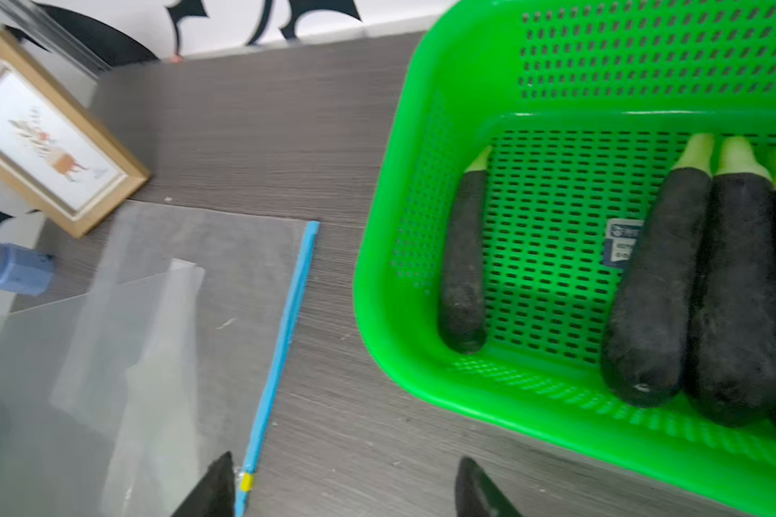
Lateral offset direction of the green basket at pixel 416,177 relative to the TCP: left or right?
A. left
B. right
B
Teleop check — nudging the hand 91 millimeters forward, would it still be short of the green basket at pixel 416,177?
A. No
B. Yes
B
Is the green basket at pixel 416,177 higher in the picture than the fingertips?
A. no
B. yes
B
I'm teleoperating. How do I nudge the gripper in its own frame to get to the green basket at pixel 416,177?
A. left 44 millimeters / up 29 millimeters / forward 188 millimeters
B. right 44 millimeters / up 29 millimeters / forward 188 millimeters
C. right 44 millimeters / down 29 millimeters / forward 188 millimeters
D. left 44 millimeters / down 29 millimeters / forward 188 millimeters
B
